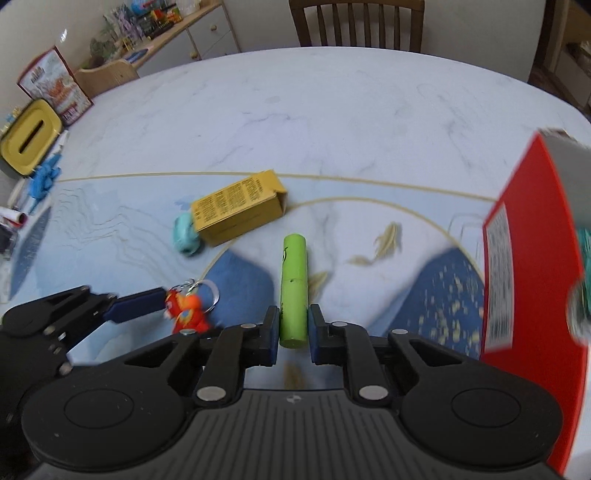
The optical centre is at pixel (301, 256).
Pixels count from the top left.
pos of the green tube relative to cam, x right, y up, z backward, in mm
(1, -17, -157)
